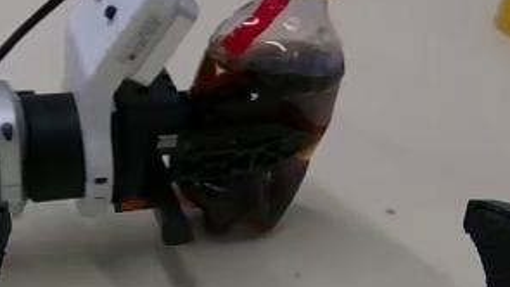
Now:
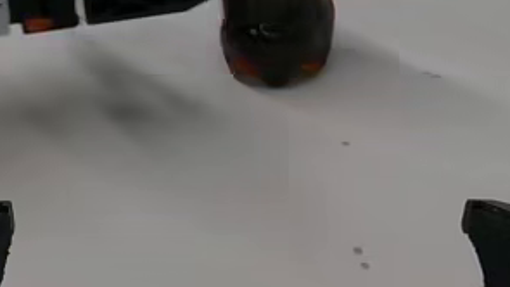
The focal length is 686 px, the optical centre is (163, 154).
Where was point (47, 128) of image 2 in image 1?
out of view
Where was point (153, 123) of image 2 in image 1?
[100, 236]
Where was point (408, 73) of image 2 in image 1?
[356, 213]
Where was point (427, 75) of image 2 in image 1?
[374, 217]
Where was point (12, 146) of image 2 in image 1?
out of view
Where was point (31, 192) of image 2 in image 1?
out of view
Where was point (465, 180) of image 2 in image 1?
out of view
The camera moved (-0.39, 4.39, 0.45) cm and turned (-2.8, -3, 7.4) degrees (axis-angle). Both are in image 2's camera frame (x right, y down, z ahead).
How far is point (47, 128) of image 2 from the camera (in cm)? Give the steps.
In image 1: out of view, so can't triangulate
Depth by eye: about 36.1 cm
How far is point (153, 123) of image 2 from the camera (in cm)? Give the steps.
In image 1: (100, 236)
Lens distortion: small
Corrected for the turn = (100, 236) rotated by (2.8, 3, -7.4) degrees = (145, 207)
Parallax in y = 207 - 123 = 84 px
Pixels from centre = 207 - 154 = 53 px
Depth = (focal length * move down - pixels from centre * move ahead) / parallax = (686 * 4.39 - 53 * 0.45) / 84 = (3011.54 - 23.85) / 84 = 2987.69 / 84 = 35.6 cm
